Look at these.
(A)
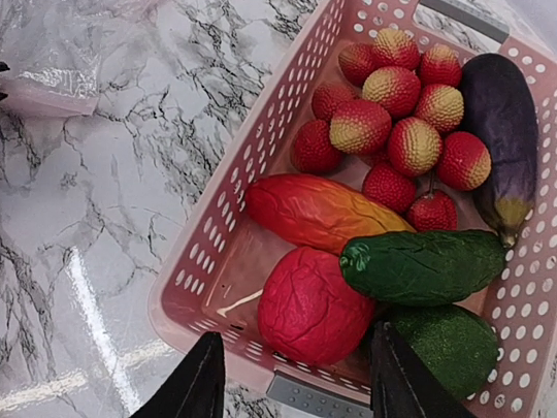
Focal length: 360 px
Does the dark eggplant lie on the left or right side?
right
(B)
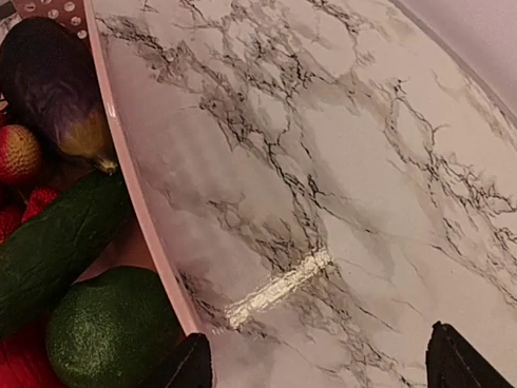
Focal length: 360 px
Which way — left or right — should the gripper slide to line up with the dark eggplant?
left
